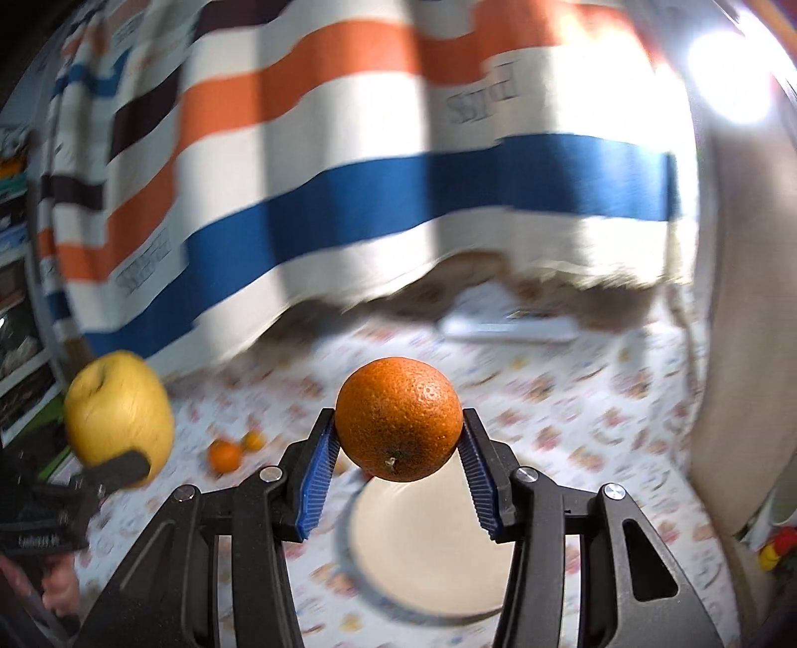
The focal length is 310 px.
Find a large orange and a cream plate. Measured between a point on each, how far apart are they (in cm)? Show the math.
Large orange: at (397, 410), depth ~ 9.9 cm
Cream plate: at (422, 548), depth ~ 22.5 cm
Offset across the image ~ 16.6 cm
Depth offset = 22.5 - 9.9 = 12.6 cm
Distance = sqrt(offset across the image**2 + depth offset**2) = sqrt(16.6**2 + 12.6**2) = 20.8 cm
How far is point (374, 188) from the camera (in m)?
0.218
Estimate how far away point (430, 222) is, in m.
0.278
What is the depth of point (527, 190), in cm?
20.3
